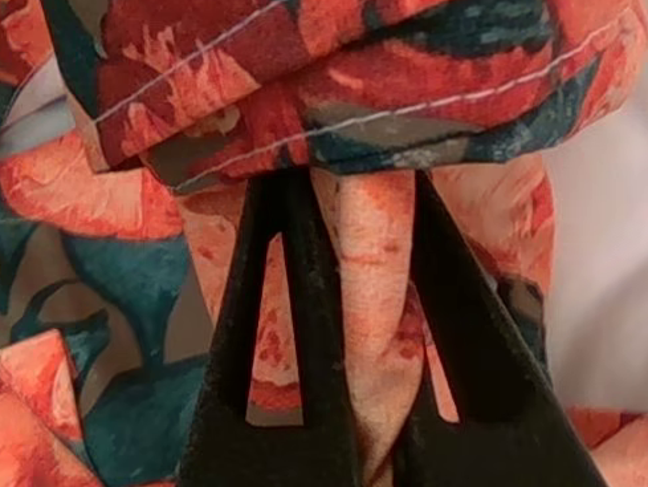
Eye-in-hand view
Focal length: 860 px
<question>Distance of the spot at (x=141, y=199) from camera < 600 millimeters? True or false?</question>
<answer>True</answer>
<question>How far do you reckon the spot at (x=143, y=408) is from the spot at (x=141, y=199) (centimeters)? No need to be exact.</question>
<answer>approx 7 centimeters</answer>
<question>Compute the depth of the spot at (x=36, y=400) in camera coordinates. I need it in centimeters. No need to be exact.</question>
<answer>The spot at (x=36, y=400) sits about 26 centimeters away.</answer>
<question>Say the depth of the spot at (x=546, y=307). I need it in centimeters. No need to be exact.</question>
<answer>The spot at (x=546, y=307) sits about 25 centimeters away.</answer>
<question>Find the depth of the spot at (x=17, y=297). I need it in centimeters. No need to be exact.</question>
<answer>Close to 27 centimeters.</answer>
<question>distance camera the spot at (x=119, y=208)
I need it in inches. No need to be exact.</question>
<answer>It's 11 inches away.</answer>
